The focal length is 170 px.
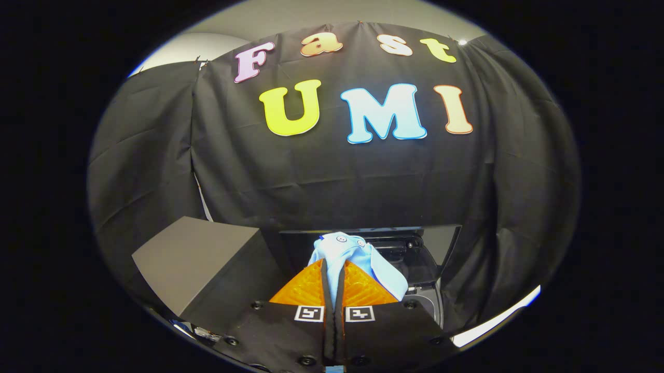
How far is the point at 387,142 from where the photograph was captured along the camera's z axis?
2.241 feet

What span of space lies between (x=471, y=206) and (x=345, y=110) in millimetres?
870

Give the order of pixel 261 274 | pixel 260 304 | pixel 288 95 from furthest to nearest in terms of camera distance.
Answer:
pixel 288 95, pixel 261 274, pixel 260 304

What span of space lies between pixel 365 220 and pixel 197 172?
3.285 feet

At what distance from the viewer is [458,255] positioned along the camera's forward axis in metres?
0.847

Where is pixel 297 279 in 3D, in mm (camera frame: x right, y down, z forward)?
(-27, 67, 99)

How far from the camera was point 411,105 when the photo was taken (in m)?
0.598

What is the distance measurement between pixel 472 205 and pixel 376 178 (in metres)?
0.585

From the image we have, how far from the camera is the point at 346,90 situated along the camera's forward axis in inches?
25.17

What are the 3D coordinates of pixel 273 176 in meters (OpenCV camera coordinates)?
(-0.325, -0.100, 0.825)

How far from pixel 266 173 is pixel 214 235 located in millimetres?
575

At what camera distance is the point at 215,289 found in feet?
0.554

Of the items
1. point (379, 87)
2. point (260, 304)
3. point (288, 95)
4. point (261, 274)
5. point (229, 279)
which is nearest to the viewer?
point (260, 304)

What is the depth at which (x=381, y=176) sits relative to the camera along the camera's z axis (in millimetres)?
745

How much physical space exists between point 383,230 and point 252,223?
0.852m

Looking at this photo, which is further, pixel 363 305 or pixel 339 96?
pixel 339 96

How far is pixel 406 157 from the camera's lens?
687mm

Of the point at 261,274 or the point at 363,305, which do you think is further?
the point at 261,274

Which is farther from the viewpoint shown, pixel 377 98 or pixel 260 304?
pixel 377 98

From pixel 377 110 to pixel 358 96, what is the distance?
0.113 meters

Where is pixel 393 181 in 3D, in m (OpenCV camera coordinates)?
(0.258, -0.062, 0.740)

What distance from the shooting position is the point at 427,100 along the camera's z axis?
1.896 feet

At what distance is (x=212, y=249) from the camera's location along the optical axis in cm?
25.0
